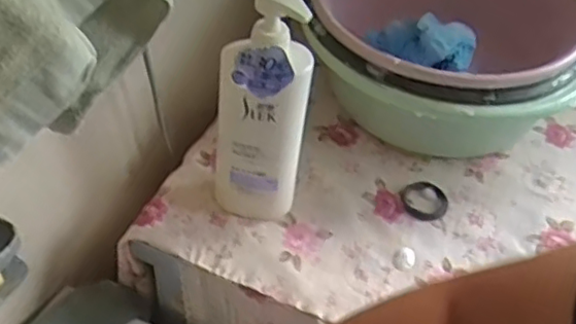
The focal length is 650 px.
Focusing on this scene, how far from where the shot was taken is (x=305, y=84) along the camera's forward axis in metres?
0.62

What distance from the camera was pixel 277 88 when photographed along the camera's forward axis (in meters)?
0.60

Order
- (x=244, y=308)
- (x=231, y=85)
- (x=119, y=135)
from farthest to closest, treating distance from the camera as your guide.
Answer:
(x=119, y=135) > (x=244, y=308) > (x=231, y=85)

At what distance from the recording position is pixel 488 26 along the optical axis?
38.59 inches

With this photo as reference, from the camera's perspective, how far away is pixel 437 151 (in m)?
0.80

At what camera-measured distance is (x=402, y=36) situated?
836mm

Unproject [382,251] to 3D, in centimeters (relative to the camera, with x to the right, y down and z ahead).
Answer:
(10.3, 9.8, 70.8)

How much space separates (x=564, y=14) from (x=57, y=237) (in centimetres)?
72.5

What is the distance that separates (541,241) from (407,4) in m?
0.46

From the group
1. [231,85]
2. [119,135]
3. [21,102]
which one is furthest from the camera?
[119,135]

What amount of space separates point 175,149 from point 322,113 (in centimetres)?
19.5

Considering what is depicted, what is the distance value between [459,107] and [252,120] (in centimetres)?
22.4

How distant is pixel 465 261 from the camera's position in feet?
2.32

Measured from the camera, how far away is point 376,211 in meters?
0.75

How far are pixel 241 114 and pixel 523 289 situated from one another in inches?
15.07

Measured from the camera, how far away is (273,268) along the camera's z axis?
0.68 m

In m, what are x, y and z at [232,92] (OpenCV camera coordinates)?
(-0.052, -0.066, 0.615)

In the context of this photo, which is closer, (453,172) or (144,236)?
(144,236)

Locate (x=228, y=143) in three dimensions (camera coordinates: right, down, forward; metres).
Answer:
(-0.060, -0.019, 0.661)

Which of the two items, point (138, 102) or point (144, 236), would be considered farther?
point (138, 102)

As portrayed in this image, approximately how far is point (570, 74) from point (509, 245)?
0.697 feet

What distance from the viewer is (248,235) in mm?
706

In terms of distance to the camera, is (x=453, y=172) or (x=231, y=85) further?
(x=453, y=172)
